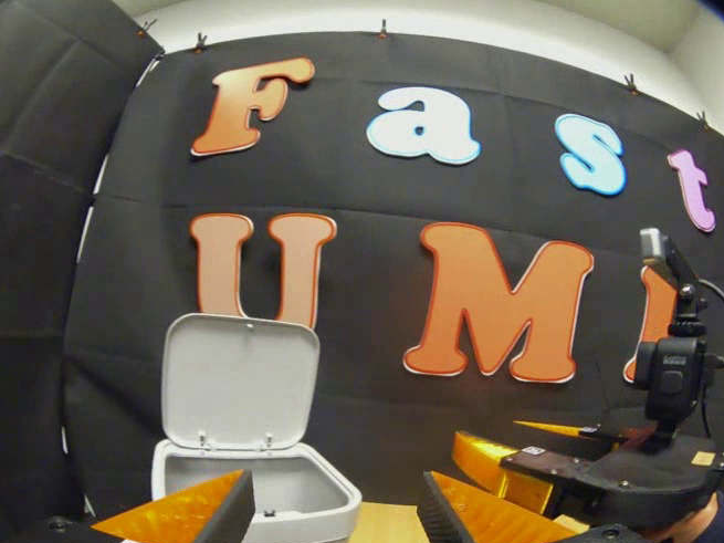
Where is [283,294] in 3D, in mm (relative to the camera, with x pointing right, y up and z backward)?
(-160, -52, -707)

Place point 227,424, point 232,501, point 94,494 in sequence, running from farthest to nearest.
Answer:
point 94,494
point 227,424
point 232,501

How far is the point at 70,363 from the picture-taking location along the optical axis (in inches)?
24.99

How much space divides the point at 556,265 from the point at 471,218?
0.700 ft

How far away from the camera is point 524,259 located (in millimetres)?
680

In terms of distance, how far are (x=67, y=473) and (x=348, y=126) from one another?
1256 millimetres

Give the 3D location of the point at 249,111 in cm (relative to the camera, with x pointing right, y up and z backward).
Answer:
(-28.9, 49.7, -82.7)

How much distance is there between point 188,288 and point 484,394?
71.1cm

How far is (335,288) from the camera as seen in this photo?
0.714m

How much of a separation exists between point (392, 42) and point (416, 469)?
4.266 feet

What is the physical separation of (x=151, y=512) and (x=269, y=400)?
41.0cm

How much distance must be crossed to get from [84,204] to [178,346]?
662 millimetres

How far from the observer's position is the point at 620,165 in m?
0.717

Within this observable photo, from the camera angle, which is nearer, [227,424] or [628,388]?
[227,424]

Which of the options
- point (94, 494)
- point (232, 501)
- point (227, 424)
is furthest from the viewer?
point (94, 494)

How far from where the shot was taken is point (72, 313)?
663 millimetres

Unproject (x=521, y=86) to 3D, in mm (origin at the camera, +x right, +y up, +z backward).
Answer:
(439, 583, -776)

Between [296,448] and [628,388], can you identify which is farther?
[628,388]

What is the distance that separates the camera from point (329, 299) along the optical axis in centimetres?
71.3

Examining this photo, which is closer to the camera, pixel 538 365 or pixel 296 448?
pixel 296 448

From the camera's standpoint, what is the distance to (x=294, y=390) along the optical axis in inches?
19.10

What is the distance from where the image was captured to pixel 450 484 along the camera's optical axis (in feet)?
0.387

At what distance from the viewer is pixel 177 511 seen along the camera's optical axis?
0.083m
